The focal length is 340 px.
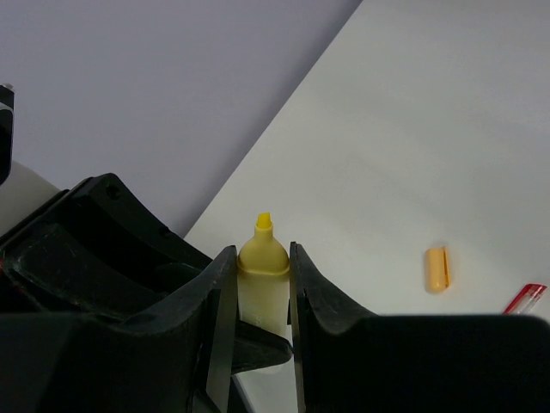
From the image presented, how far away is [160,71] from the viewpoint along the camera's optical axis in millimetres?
476

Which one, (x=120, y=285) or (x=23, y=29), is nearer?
(x=120, y=285)

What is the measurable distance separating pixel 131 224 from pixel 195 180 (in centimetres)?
44.7

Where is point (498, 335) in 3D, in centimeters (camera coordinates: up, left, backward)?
(-1.2, -2.1, -3.2)

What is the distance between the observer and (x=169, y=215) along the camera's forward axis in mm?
609

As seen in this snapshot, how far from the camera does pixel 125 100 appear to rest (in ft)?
1.553

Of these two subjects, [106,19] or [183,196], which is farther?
[183,196]

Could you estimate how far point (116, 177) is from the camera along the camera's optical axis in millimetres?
166

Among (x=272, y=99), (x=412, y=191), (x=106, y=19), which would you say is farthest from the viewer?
(x=272, y=99)

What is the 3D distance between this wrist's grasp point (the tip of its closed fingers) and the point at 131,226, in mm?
64

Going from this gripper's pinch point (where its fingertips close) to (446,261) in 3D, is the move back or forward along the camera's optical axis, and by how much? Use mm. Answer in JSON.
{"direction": "forward", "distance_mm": 174}

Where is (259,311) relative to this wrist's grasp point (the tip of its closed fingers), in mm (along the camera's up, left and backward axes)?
(-28, 3, -7)

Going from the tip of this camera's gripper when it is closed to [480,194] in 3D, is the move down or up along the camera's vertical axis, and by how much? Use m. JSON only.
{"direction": "up", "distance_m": 0.033}

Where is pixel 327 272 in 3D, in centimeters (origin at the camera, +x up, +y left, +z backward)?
(-7.6, -6.1, -40.7)

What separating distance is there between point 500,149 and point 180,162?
0.448 meters

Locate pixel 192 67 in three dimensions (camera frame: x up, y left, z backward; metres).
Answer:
(0.206, 0.124, -0.493)

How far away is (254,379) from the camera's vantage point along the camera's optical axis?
0.418 metres

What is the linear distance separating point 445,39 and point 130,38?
0.402m

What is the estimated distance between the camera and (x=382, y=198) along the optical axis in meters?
0.396

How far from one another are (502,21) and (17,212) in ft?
1.596

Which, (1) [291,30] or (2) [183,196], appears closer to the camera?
(1) [291,30]

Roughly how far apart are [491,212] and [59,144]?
53.1 centimetres

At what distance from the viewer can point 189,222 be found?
638 millimetres

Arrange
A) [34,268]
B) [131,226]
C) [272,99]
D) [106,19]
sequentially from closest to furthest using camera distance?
[34,268]
[131,226]
[106,19]
[272,99]

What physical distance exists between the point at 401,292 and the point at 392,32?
366 mm

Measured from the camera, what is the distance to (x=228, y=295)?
0.108 meters

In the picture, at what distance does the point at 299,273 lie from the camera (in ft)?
0.353
